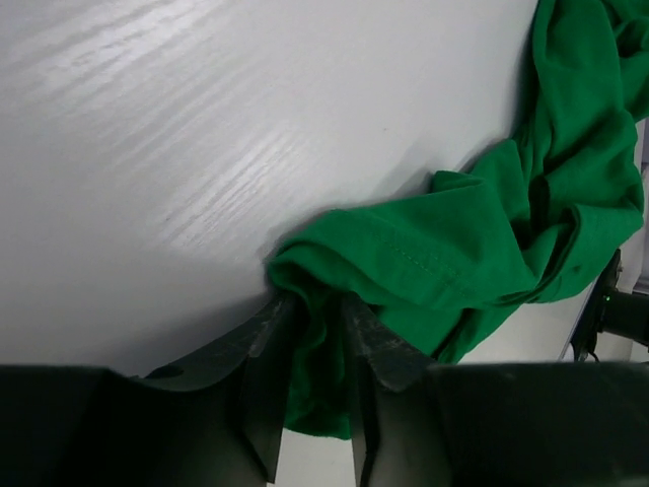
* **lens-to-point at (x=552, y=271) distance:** 21.6 cm.
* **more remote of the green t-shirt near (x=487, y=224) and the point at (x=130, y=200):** The green t-shirt near (x=487, y=224).
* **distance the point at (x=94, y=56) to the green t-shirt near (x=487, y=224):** 14.7 cm.
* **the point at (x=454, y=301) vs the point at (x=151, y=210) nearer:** The point at (x=151, y=210).
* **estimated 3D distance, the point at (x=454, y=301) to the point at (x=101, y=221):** 13.4 cm.
